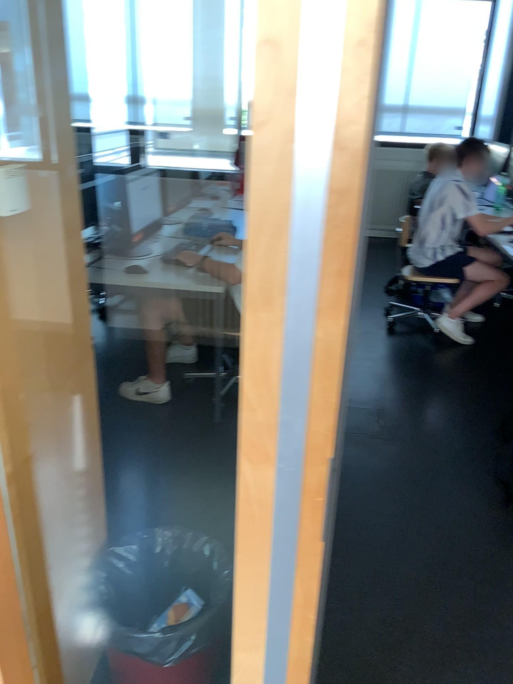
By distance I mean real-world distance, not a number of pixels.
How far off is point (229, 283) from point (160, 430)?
806 millimetres

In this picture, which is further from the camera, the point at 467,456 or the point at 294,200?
the point at 467,456

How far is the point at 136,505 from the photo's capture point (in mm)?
2178

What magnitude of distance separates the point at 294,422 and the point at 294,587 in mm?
289

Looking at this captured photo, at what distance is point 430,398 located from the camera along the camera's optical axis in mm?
3219

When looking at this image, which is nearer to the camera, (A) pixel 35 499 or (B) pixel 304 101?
(B) pixel 304 101

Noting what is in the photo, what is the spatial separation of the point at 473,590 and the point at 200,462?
3.98 feet

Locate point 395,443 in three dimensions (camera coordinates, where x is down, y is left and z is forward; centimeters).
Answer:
(53, -68, 277)

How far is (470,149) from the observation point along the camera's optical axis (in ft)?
13.0

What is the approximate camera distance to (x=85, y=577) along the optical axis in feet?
4.93

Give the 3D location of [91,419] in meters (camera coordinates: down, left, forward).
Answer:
(0.21, 0.42, 1.43)

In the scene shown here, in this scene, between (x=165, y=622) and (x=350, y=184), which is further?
(x=165, y=622)

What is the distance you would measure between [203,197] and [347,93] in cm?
390

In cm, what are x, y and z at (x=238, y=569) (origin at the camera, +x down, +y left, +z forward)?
(36, 3, 87)

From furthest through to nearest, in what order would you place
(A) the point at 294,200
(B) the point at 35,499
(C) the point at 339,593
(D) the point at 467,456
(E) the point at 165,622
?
(D) the point at 467,456, (C) the point at 339,593, (E) the point at 165,622, (B) the point at 35,499, (A) the point at 294,200

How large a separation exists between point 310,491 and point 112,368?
2170 millimetres

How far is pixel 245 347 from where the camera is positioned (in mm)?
690

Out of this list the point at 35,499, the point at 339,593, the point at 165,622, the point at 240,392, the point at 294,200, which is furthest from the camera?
the point at 339,593

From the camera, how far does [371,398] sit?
3189mm

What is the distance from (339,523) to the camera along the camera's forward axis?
7.24 feet

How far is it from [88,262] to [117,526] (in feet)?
5.26

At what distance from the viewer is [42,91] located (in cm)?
107

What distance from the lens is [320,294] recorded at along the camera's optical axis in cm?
67
